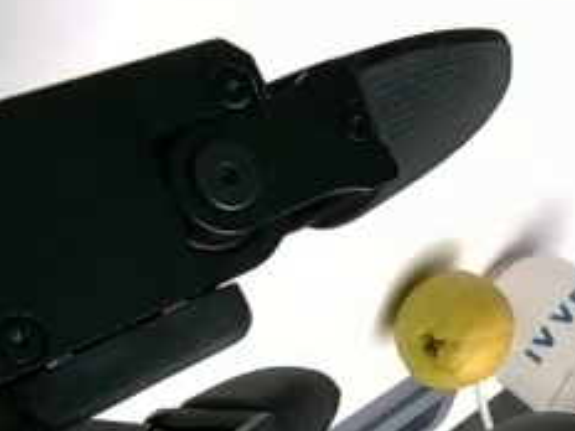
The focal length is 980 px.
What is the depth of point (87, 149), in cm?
8.0
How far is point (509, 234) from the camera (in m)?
0.54
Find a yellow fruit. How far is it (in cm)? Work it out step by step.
Location: (454, 318)
Edge pixels: (398, 348), (510, 311)
Span in the image = sqrt((510 - 398)**2 + (348 - 311)**2) = 118 px
True span ~ 5.7 cm
Depth = focal length * true span / span in the image = 980 * 5.7 / 118 = 47.3 cm
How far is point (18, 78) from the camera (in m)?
0.22
